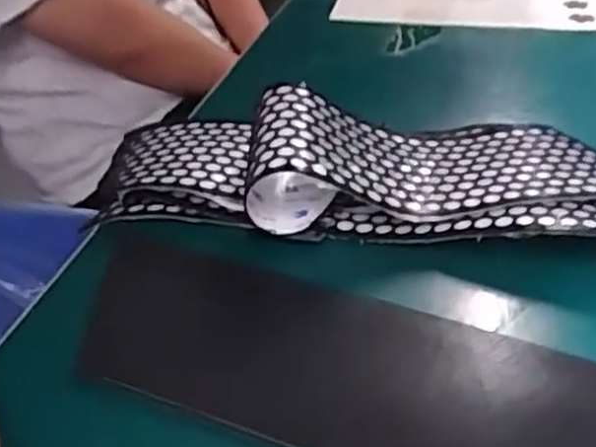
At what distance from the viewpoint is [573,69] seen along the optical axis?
621 millimetres

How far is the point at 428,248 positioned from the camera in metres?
0.388

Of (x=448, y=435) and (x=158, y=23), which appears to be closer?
(x=448, y=435)

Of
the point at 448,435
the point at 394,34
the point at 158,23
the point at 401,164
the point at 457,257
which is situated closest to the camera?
the point at 448,435

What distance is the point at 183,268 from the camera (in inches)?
15.36

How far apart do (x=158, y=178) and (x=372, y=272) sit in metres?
0.140

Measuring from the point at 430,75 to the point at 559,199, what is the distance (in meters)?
0.277

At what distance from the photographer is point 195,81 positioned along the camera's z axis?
0.858 m

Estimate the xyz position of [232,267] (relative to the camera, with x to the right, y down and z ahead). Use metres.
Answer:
(-0.035, 0.024, 0.380)

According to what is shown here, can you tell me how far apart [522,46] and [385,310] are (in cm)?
40.3

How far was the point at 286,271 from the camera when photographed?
0.375 metres

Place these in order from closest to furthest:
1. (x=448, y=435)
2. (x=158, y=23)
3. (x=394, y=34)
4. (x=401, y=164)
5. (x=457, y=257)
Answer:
(x=448, y=435) → (x=457, y=257) → (x=401, y=164) → (x=394, y=34) → (x=158, y=23)

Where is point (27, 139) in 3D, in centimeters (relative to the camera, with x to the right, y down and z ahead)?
(-32.4, -9.9, 89.4)

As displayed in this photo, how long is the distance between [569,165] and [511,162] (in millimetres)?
35

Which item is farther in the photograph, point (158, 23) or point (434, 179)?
point (158, 23)

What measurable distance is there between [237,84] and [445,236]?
0.377 m

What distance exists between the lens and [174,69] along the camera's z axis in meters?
0.853

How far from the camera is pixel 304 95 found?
16.41 inches

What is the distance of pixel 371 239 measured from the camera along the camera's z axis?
0.401 meters

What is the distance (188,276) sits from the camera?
0.386 m

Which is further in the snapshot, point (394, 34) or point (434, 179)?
point (394, 34)

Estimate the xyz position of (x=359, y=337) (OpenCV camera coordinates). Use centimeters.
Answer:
(3.1, 5.7, 34.3)

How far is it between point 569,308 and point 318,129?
0.175 meters
